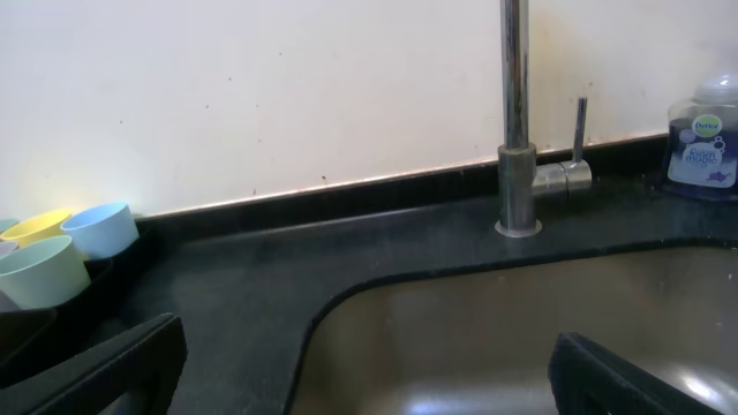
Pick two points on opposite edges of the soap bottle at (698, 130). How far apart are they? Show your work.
Actual size ≈ 12.6 cm
Endpoints: (698, 85), (698, 197)
Apparent size = 197 - 85 = 112 px
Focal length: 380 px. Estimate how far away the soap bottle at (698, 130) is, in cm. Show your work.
Depth = focal length · actual size / apparent size = 380 · 12.6 / 112 = 42.8 cm
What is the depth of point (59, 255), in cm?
39.9
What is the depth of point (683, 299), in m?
0.380
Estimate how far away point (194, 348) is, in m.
0.352
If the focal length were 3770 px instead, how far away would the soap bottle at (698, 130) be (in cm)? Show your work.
Depth = focal length · actual size / apparent size = 3770 · 12.6 / 112 = 424.1 cm
